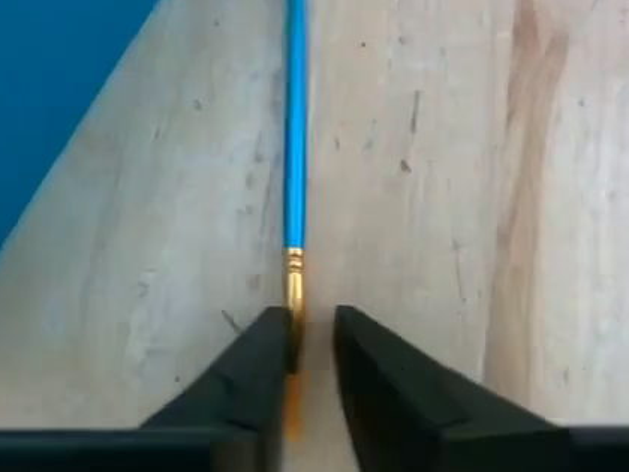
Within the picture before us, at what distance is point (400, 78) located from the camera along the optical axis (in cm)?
11.1

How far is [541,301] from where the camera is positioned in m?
0.11

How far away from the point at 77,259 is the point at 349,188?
0.06 meters

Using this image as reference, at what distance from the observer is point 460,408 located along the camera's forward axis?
0.06 m

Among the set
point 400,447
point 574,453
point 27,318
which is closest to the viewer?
point 574,453

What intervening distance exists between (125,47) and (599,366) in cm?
12.5

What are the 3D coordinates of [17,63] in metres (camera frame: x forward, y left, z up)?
(0.079, 0.052, 0.030)

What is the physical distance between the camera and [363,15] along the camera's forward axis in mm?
111

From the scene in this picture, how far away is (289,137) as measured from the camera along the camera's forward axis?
4.15 inches

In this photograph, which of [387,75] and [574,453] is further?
[387,75]

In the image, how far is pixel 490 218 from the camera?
111 millimetres

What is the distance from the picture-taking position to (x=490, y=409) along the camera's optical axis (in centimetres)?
6.4

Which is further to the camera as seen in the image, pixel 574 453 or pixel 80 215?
pixel 80 215

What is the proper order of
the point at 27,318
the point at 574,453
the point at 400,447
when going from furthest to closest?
the point at 27,318
the point at 400,447
the point at 574,453

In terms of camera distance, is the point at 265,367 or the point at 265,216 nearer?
the point at 265,367

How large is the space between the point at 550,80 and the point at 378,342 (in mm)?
74

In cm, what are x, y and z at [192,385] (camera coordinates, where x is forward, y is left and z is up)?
(6.8, 1.7, -2.1)

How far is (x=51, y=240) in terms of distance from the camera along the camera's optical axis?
0.10 meters

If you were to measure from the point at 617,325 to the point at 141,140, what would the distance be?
112 millimetres

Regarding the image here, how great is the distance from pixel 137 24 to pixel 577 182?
0.10m

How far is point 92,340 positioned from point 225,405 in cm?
5.2

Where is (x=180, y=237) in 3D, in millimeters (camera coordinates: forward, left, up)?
(103, 29, 0)

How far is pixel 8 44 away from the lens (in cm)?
7.5
